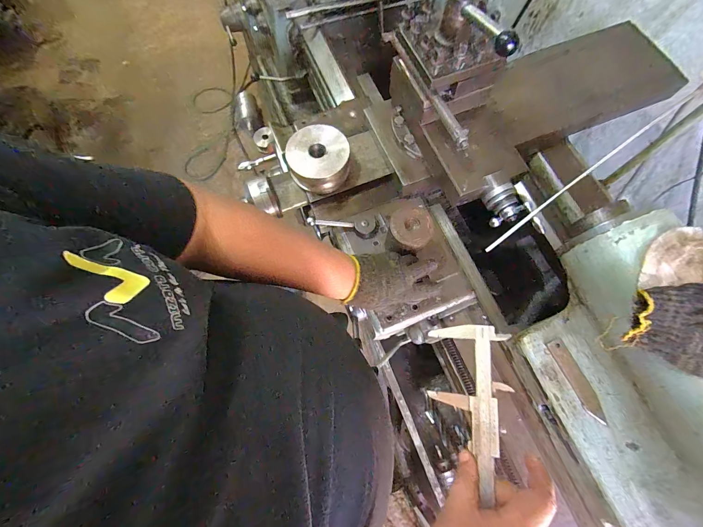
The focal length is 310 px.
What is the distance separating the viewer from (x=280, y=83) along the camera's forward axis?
1.11 meters

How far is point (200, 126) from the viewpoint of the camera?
1586 millimetres

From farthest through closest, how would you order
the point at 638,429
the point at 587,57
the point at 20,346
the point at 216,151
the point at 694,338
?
the point at 216,151 → the point at 587,57 → the point at 638,429 → the point at 694,338 → the point at 20,346

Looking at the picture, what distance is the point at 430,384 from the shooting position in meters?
0.90

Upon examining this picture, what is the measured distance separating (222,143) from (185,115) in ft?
0.83

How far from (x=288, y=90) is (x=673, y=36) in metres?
1.10

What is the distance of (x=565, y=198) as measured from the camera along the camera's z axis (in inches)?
25.32

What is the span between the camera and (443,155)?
56.8 cm

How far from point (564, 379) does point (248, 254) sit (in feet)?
1.73

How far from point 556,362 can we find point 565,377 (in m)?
0.03

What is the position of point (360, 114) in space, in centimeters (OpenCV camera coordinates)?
(2.3, -35.4, 72.8)

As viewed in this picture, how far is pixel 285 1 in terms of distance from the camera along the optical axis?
2.878ft

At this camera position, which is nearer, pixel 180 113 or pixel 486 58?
pixel 486 58

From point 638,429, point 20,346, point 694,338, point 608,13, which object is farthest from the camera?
point 608,13

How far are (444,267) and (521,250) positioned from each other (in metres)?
0.28

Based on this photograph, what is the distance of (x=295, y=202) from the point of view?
2.174 ft

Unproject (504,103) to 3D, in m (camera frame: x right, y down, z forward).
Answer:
(0.351, -0.366, 0.703)

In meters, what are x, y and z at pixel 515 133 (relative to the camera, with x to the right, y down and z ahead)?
(0.372, -0.295, 0.696)

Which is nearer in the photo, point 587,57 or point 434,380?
point 587,57

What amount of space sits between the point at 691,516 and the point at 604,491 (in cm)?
9.0

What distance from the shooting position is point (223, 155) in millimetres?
1608

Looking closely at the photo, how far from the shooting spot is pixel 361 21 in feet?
2.92

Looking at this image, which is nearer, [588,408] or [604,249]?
[604,249]
